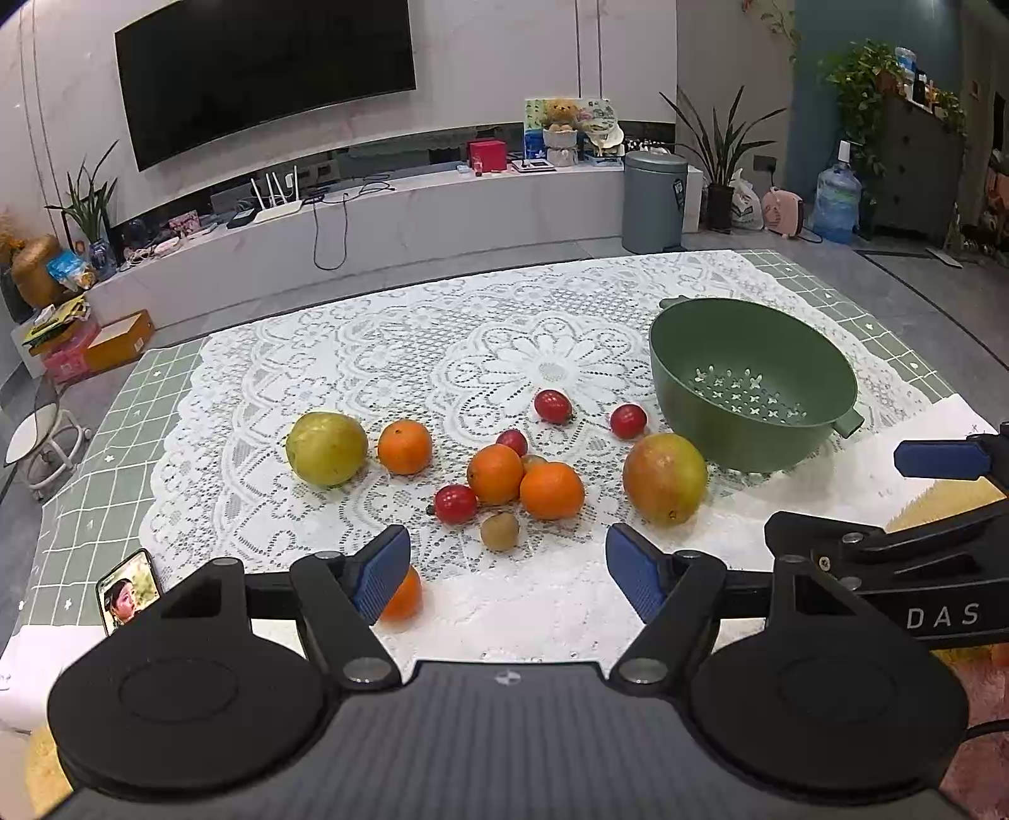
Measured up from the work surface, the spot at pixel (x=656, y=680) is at 8.8 inches.
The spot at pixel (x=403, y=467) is 0.7 inches above the work surface.
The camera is 11.5 inches above the work surface.
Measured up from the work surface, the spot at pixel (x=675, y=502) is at 1.5 inches.
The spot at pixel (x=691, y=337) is 1.9 inches above the work surface.
